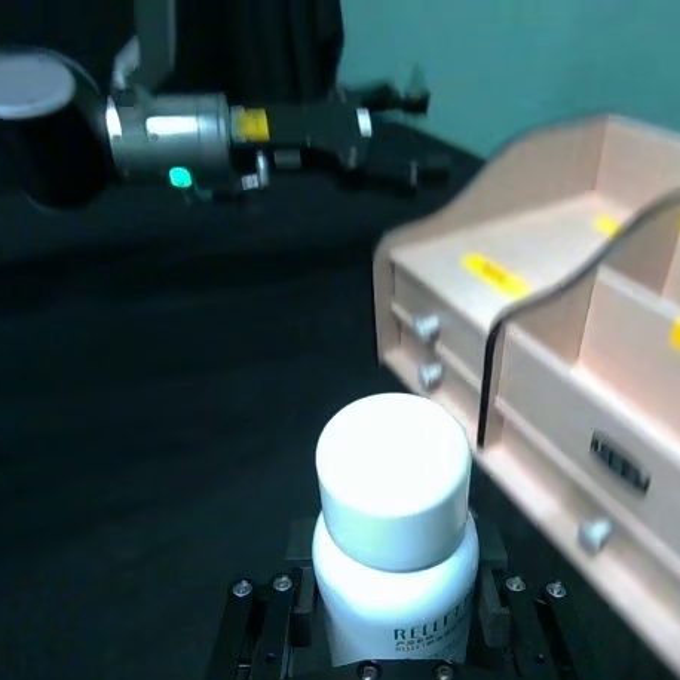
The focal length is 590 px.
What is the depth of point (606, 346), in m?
0.302
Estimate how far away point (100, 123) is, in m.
0.366
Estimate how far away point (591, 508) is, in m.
0.271
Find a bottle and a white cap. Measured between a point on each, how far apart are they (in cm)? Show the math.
Bottle: at (395, 550), depth: about 11.9 cm
White cap: at (373, 508), depth: about 11.4 cm
Offset across the image: about 1.1 cm
Depth offset = 11.9 - 11.4 = 0.5 cm
Distance = sqrt(offset across the image^2 + depth offset^2) = sqrt(1.1^2 + 0.5^2) = 1.2 cm
